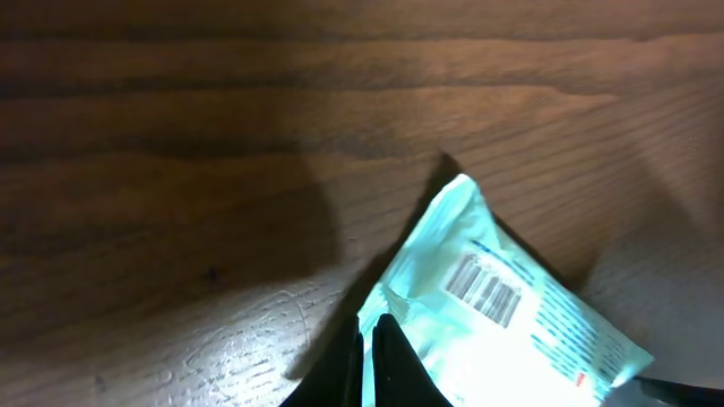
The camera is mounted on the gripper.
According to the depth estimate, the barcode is 0.11 meters from the camera.
